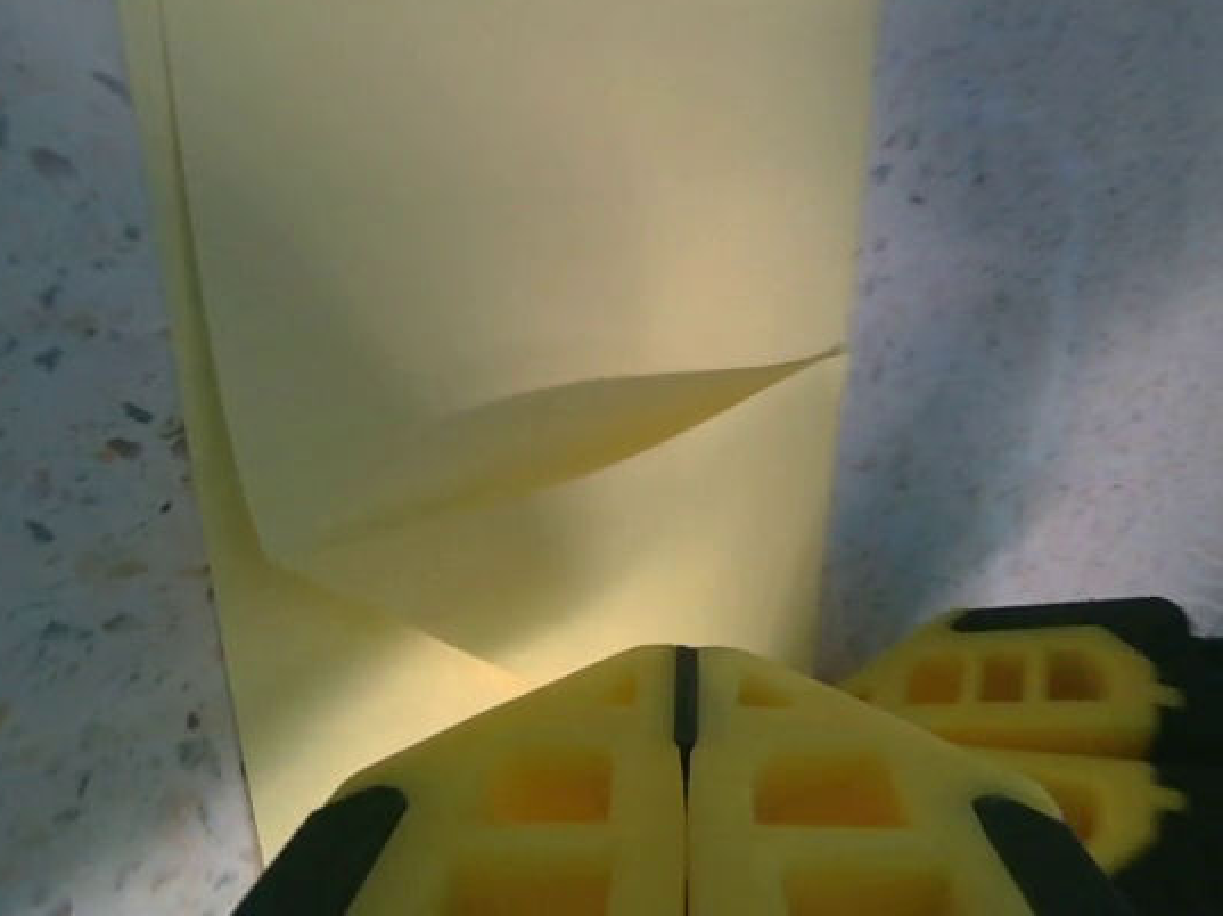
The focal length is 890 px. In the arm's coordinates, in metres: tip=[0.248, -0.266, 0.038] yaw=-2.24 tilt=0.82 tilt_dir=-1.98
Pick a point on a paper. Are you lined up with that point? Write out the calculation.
Paper: at (502, 96)
Going straight down, the gripper lands at: (533, 597)
Offset right in the picture ~ -0.001 m
Offset up in the picture ~ 0.061 m
Picture right, in the arm's axes = (cos(yaw), sin(yaw)) = (cos(-2.24), sin(-2.24)) = (-0.620, -0.784)
Picture up, in the arm's axes = (-sin(yaw), cos(yaw)) = (0.784, -0.620)
Move = offset right * picture right + offset up * picture up = -0.001 * (-0.620, -0.784) + 0.061 * (0.784, -0.620) = (0.048, -0.037) m
Goal = tip + move = (0.248, -0.266) + (0.048, -0.037) = (0.296, -0.303) m
Distance to move = sqrt(0.048**2 + (-0.037)**2) = 0.061 m
Lined up (within 0.02 m)? 0.061 >= 0.02, so no
